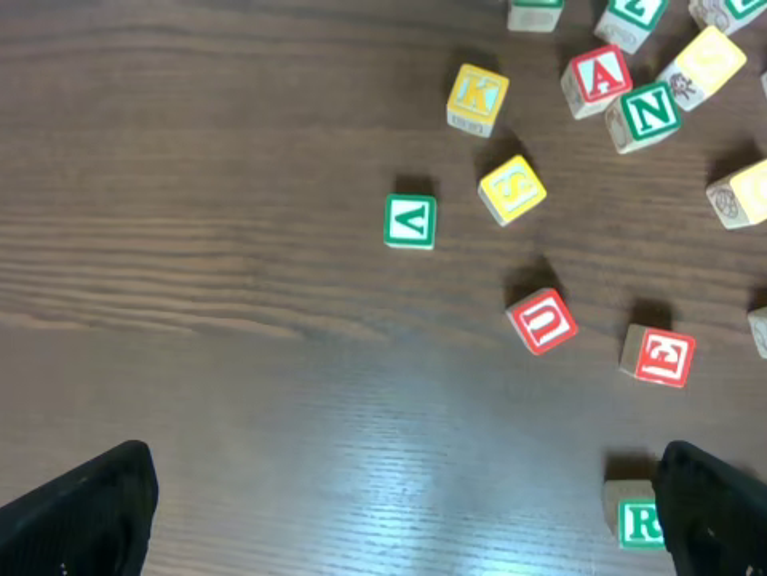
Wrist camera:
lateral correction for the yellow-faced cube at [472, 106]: right
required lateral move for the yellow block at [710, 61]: right
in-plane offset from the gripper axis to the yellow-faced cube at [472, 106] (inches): right by 1.7, up by 1.3
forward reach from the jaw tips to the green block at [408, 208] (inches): 9.3
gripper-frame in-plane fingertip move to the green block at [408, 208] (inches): right by 0.2, down by 0.9
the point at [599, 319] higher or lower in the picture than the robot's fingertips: higher
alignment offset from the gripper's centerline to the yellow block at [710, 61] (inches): right by 7.1, up by 2.3
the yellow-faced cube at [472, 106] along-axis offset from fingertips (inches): 10.2
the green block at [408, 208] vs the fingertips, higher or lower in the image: higher
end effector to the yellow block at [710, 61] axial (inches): 10.1
